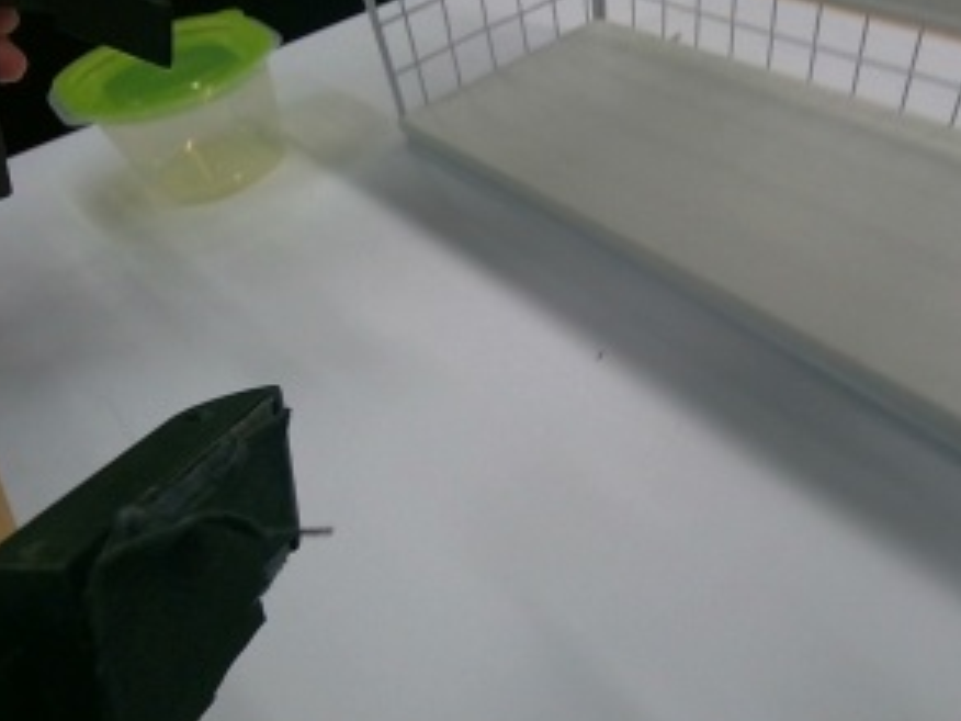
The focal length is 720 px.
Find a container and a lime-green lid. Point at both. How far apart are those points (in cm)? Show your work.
Container: pixel (189, 113), depth ≈ 33.8 cm
Lime-green lid: pixel (110, 87), depth ≈ 34.4 cm
Difference in the image plane ≈ 4.4 cm
Depth difference = 34.4 − 33.8 = 0.6 cm
Distance = √(difference in the image plane² + depth difference²) = √(4.4² + 0.6²) = 4.4 cm
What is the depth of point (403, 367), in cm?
28.1
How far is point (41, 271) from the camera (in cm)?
35.0
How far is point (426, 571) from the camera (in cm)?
22.2
